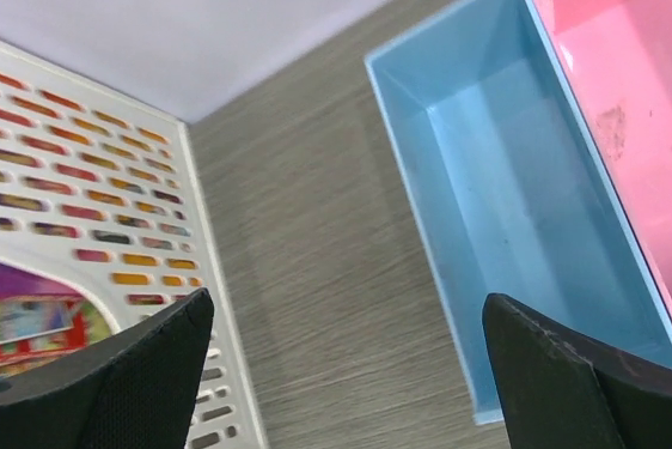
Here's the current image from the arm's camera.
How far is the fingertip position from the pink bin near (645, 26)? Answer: about 21.1 cm
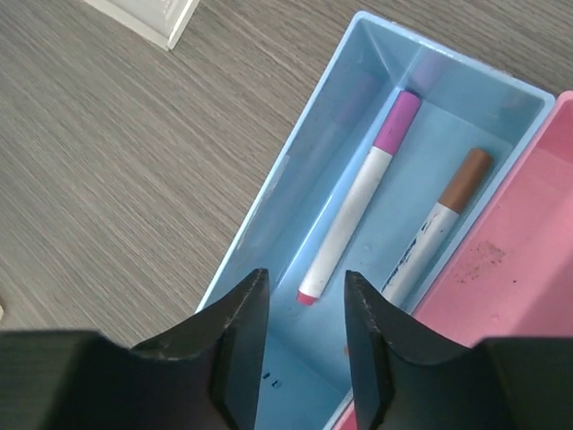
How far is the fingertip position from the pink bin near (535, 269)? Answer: about 11.3 cm
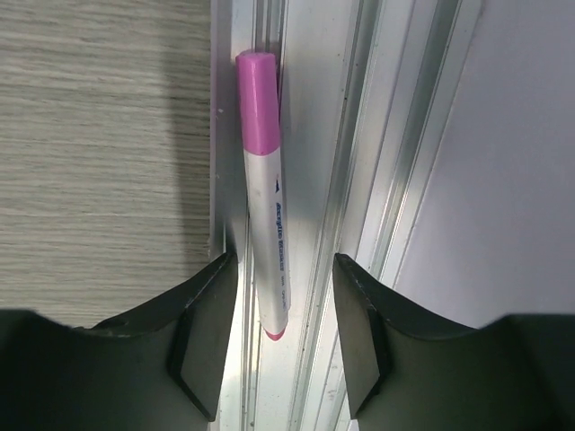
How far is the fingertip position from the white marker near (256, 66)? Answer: about 7.7 cm
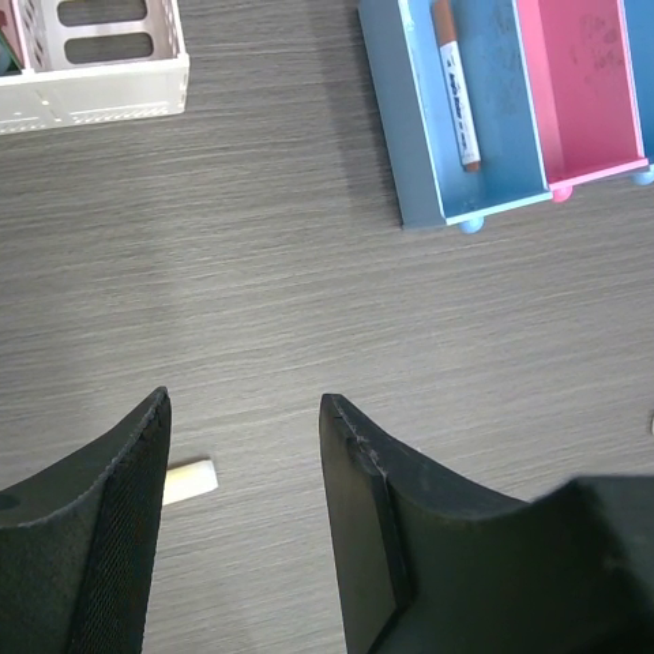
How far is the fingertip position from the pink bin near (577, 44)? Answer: about 39.2 cm
